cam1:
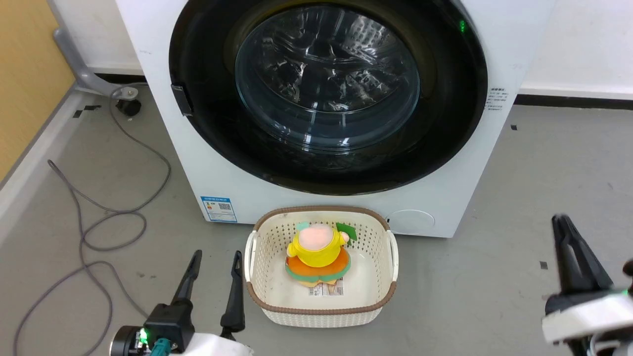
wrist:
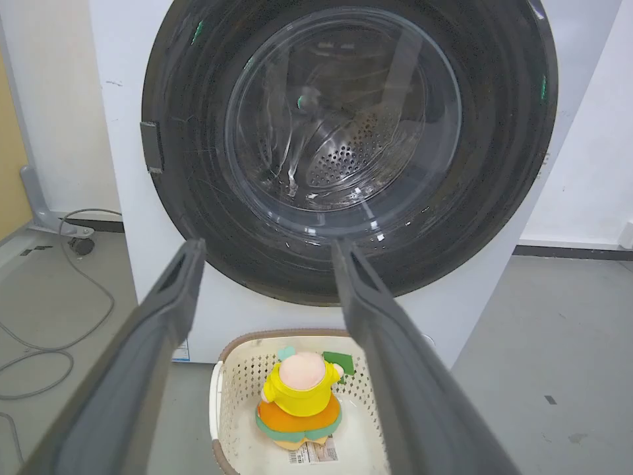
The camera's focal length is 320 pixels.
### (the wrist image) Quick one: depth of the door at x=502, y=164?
433 millimeters, roughly.

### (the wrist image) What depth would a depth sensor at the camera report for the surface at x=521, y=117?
The surface at x=521, y=117 sits about 401 millimeters away.

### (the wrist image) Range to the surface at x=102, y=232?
About 1037 millimeters from the camera.

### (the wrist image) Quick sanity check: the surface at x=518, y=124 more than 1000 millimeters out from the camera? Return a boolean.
false

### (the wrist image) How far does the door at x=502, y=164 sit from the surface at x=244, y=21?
My estimate is 357 millimeters.

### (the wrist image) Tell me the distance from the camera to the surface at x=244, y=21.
Somewhere near 334 millimeters.

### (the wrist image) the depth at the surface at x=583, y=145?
Its depth is about 1042 millimeters.

